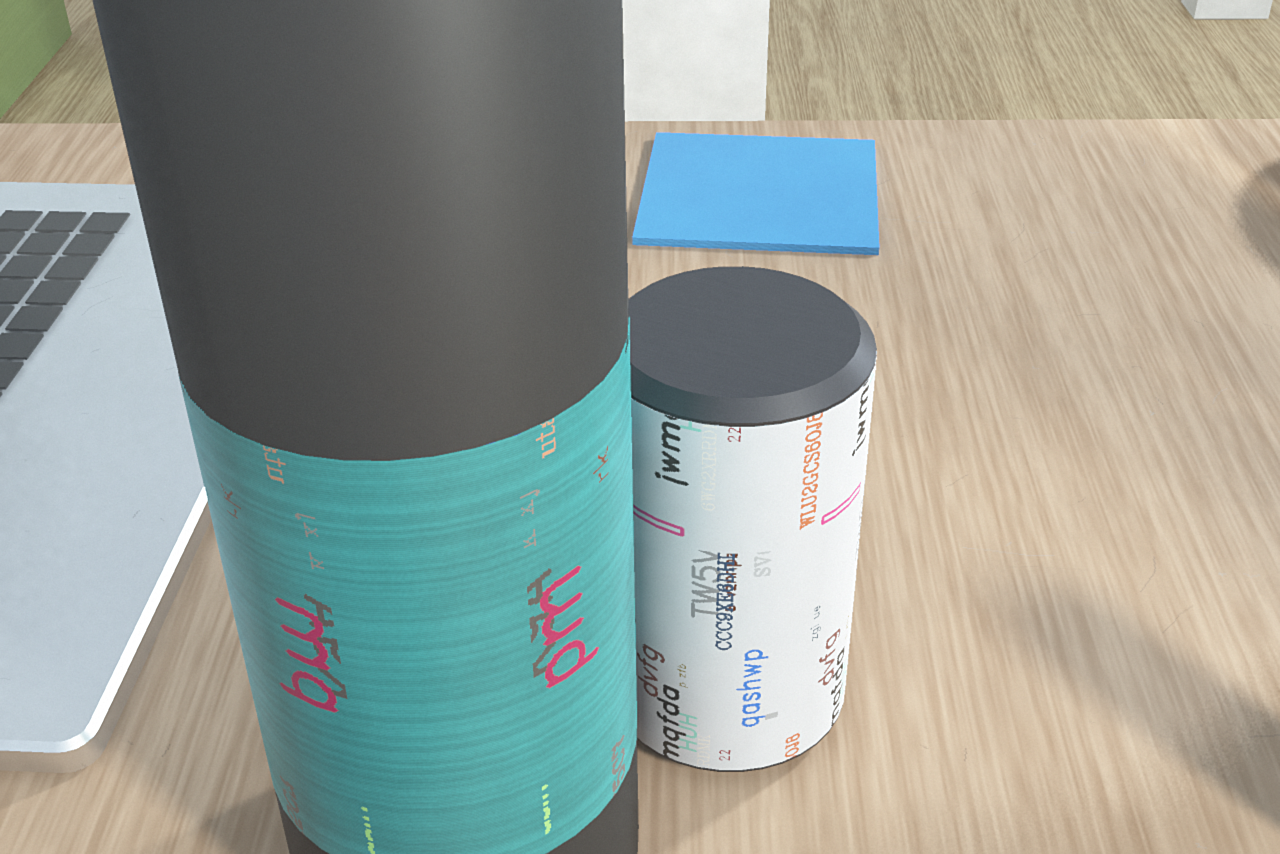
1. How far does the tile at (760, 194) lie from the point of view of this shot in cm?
66.7 cm.
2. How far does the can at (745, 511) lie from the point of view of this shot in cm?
34.8 cm.
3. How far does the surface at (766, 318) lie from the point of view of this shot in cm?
36.1 cm.
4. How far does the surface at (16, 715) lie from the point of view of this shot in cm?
41.0 cm.
